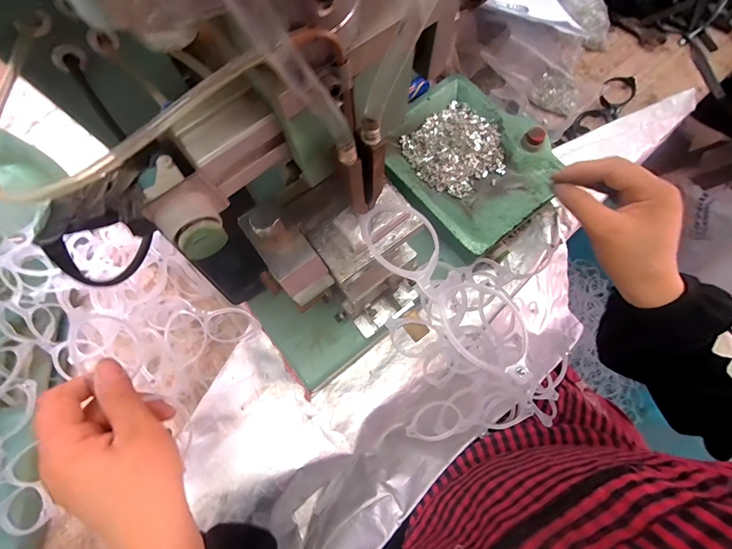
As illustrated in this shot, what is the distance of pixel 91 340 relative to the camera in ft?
1.33

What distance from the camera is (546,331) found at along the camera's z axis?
69.0cm

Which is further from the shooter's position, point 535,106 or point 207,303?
point 535,106

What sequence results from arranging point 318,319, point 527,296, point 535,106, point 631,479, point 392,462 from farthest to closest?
point 527,296 > point 535,106 > point 392,462 > point 318,319 > point 631,479

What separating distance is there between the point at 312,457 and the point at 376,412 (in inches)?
3.21

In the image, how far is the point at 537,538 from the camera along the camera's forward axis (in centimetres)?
21.0

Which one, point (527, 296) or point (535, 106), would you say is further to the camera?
point (527, 296)

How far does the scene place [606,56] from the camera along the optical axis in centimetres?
62.3

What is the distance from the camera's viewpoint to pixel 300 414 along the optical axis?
0.38m

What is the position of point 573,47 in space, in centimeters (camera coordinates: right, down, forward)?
(33.6, -36.7, 54.3)

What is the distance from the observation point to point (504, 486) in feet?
0.90

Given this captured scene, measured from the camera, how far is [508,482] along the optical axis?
0.27 meters

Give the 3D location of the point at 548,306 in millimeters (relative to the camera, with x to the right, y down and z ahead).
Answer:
(393, 69, 723)

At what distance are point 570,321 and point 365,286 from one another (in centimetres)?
67.2

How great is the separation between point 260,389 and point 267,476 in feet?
0.29

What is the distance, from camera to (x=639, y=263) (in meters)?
0.28

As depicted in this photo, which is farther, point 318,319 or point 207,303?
point 207,303

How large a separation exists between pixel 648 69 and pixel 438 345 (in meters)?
0.72

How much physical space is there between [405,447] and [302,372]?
172mm

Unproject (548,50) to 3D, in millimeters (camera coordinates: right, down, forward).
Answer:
(274, -338, 505)

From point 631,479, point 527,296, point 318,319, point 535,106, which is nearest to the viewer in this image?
point 631,479

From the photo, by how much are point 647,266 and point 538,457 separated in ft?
0.62

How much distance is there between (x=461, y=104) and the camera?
16.56 inches
